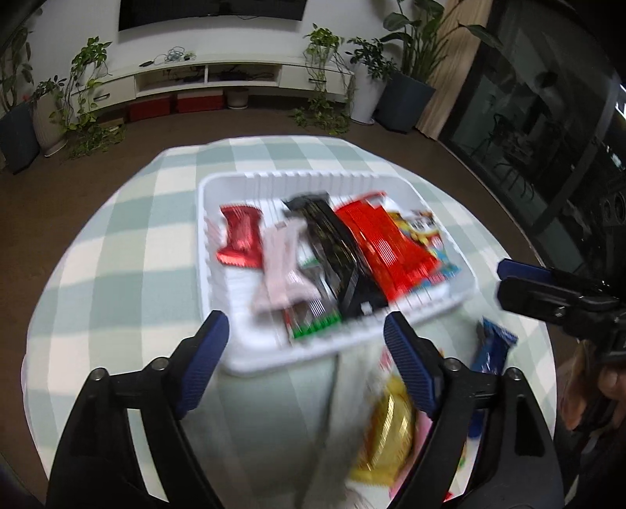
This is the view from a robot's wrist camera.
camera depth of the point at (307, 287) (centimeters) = 16.1
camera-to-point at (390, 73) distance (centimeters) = 141.0
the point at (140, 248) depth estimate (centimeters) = 19.4
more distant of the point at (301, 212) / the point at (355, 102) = point at (355, 102)
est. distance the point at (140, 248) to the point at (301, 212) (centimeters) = 16.4
